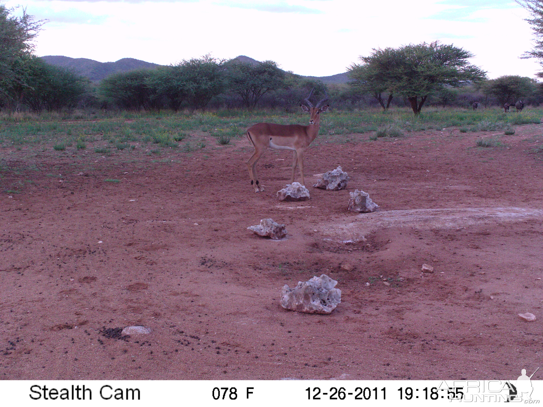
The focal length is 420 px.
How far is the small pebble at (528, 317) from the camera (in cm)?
361.9
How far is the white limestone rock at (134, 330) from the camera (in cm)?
340.2
